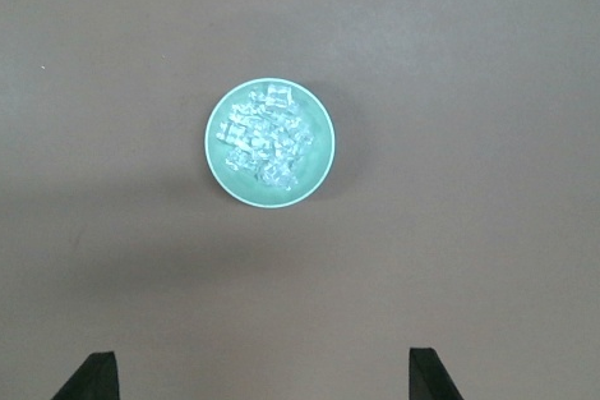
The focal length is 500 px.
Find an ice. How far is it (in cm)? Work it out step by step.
Position in the image: (263, 138)
Endpoints: (251, 172), (284, 85)
Span in pixels = √((284 − 251)² + (172 − 85)²) = 93 px
Physical span ≈ 10.2 cm
Depth = focal length × physical span ÷ span in pixels = 500 × 10.2 ÷ 93 = 54.8 cm
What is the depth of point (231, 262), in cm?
59.0
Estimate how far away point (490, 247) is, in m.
0.585
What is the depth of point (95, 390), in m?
0.131
